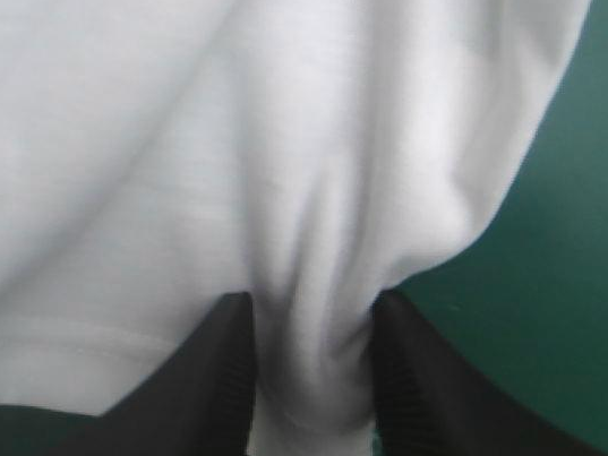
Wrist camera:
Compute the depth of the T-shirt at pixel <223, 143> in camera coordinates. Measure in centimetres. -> Approx. 10.4 centimetres
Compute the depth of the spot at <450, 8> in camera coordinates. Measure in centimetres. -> Approx. 9.2 centimetres
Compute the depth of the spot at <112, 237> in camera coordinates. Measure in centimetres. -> Approx. 11.2 centimetres
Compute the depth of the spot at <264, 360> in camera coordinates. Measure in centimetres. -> Approx. 12.5 centimetres
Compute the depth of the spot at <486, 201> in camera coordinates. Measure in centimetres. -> Approx. 10.2 centimetres
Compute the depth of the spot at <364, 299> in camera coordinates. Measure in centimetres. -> Approx. 11.2 centimetres
